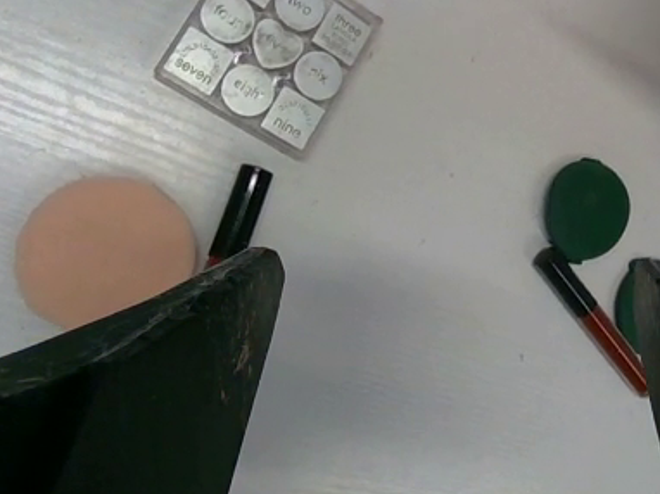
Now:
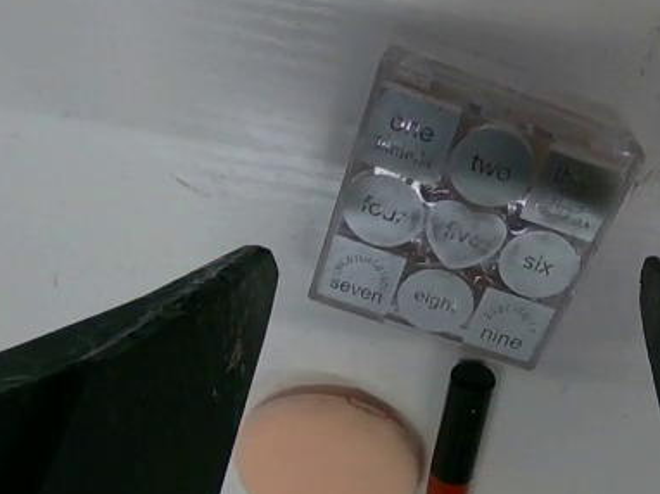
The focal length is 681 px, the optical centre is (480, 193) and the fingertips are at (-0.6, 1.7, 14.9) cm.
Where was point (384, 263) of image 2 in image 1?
[219, 54]
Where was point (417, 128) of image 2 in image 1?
out of view
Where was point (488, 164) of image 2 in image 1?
[298, 2]
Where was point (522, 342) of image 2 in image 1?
[301, 133]
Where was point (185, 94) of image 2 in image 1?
out of view
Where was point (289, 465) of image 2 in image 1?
[73, 247]
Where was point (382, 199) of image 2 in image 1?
[229, 8]
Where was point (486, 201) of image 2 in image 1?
[294, 25]
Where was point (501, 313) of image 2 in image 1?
[290, 107]
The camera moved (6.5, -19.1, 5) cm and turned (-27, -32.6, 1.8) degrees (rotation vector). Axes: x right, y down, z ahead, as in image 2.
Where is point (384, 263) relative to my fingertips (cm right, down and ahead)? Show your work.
In image 1: (219, 54)
Lens distortion: small
With the camera's turn undone = (219, 54) rotated by (27, 32.6, -1.8) degrees = (604, -332)
Parallax in y = -332 − 263 = -595 px
Pixels from centre = -332 − 193 = -525 px
Depth = (focal length × move down − pixels from centre × move ahead) ÷ parallax = (681 × (-19.1) − (-525) × 5) ÷ (-595) = (-13007.1 − (-2625)) ÷ (-595) = -10382.1 ÷ (-595) = 17.4 cm
Right of the camera = (x − centre x) × depth ÷ focal length = (384 − 480) × 17.4 ÷ 681 = -2.5 cm
Down from the camera = (y − centre y) × depth ÷ focal length = (263 − 193) × 17.4 ÷ 681 = 1.8 cm
From the fingertips = (right, down, depth) − fingertips = (-2.5, 1.8, 17.4) − (-0.6, 1.7, 14.9) = (-1.9, 0.1, 2.5) cm
If I closed now, would that point be between the fingertips? no
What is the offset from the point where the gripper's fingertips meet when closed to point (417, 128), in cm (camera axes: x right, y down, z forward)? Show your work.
In image 1: out of view, so can't triangulate
Estimated depth ≈ 15.7 cm
Right of the camera = (x − centre x) × depth ÷ focal length = (417 − 480) × 15.7 ÷ 681 = -1.5 cm
Down from the camera = (y − centre y) × depth ÷ focal length = (128 − 193) × 15.7 ÷ 681 = -1.5 cm
From the fingertips = (right, down, depth) − fingertips = (-1.5, -1.5, 15.7) − (-0.6, 1.7, 14.9) = (-0.9, -3.2, 0.8) cm
If I closed now, would that point be between the fingertips? no
